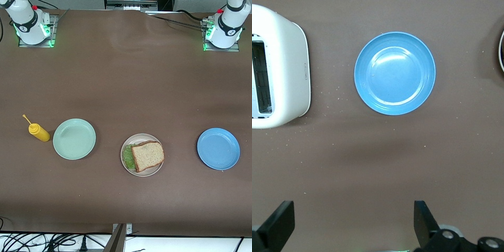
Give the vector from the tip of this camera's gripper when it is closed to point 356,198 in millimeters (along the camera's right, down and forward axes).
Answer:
(-47, 155, 444)

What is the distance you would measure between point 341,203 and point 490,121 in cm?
48.4

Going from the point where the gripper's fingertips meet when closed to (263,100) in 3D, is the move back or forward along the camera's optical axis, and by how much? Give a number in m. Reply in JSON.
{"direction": "forward", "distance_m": 0.228}

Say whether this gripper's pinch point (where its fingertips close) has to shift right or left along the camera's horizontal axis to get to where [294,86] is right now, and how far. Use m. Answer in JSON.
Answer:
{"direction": "left", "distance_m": 0.151}

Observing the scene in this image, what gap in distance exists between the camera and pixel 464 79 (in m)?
0.532

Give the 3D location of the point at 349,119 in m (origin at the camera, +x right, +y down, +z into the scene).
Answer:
(-0.078, -0.016, 0.547)

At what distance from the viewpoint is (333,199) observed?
1.986 feet

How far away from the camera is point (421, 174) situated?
0.594 metres

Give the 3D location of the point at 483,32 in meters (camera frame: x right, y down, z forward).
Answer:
(0.256, -0.227, 0.507)

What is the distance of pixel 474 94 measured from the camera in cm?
54.2

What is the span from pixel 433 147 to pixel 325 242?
459mm

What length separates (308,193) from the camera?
59.7 cm

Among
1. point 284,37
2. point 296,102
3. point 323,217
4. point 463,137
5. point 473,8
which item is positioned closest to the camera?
point 284,37

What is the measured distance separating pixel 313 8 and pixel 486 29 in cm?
41.9

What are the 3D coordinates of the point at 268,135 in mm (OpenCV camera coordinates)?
(-307, 26, 549)

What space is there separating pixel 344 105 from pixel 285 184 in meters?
0.301

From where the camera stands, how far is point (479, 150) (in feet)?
1.907

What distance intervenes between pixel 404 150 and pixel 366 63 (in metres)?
0.256

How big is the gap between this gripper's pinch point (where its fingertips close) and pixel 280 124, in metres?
0.294

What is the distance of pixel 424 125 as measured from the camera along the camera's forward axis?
55.8 cm

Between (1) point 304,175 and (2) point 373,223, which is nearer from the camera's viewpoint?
(1) point 304,175

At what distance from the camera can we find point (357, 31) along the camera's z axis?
0.494m

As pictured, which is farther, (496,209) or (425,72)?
(496,209)

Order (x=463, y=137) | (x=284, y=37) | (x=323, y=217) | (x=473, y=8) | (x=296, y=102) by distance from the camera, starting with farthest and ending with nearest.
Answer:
(x=323, y=217), (x=463, y=137), (x=473, y=8), (x=296, y=102), (x=284, y=37)

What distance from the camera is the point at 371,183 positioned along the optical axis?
0.597 m

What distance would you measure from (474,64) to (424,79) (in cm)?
13.2
